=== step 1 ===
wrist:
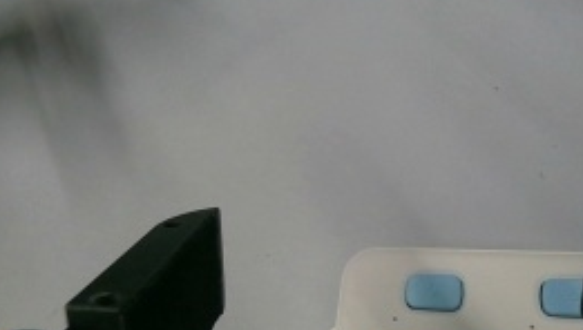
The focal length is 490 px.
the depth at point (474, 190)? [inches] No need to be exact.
approximately 8in
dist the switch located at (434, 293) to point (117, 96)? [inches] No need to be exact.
approximately 9in
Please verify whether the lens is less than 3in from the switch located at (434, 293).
no
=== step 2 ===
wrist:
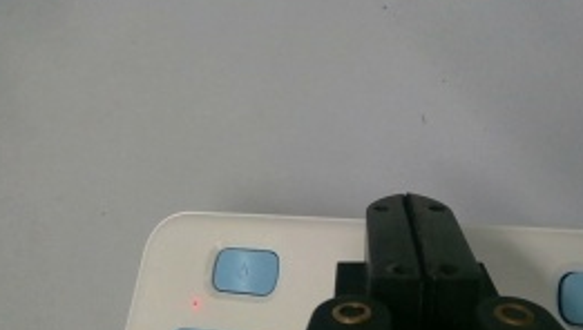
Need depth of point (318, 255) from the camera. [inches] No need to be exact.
approximately 5in
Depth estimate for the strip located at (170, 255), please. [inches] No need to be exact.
approximately 5in
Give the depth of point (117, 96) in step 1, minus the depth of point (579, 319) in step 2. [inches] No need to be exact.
8in
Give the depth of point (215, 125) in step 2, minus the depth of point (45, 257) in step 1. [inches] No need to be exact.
-3in
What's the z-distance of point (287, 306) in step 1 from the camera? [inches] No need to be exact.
approximately 8in
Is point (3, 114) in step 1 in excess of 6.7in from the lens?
yes
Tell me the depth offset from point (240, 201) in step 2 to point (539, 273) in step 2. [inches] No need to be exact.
approximately -3in
